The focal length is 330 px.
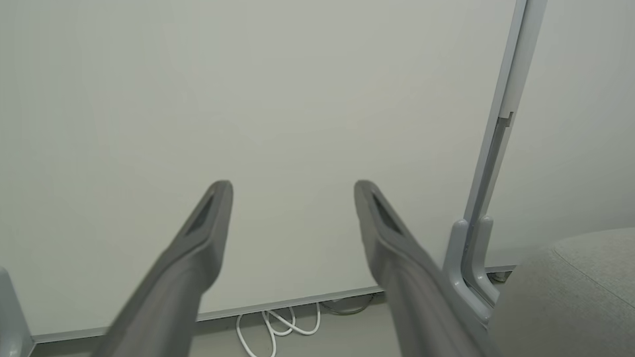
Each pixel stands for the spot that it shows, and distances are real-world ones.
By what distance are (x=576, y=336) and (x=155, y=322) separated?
1.888 ft

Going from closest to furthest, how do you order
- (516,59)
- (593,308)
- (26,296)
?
(593,308) → (26,296) → (516,59)

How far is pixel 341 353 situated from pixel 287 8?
0.681 metres

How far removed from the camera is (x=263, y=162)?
1.919 feet

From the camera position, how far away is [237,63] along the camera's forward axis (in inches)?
19.98

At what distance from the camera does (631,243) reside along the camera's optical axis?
20.08 inches

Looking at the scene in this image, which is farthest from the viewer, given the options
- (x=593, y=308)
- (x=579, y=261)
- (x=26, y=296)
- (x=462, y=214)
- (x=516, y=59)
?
(x=462, y=214)

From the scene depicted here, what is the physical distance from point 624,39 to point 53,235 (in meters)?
1.229

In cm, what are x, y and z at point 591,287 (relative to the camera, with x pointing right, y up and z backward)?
(37.7, -15.1, -45.4)

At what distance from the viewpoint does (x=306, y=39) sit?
526 millimetres

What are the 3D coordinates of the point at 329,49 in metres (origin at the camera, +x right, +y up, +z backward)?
(0.020, 0.220, -0.543)

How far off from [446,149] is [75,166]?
0.692 meters

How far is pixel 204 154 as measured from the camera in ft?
1.792

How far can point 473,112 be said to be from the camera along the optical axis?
0.682 meters

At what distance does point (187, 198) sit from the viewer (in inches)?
22.27

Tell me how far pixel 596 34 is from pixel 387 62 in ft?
1.638

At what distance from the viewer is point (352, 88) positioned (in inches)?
22.91

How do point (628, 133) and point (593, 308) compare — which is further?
point (628, 133)

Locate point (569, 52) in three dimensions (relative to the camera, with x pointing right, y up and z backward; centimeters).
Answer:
(54.1, 27.1, -69.0)

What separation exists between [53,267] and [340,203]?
0.536 metres

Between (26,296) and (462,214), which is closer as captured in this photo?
(26,296)

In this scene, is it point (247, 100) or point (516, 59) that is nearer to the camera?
point (247, 100)

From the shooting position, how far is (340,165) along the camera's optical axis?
63.5 cm
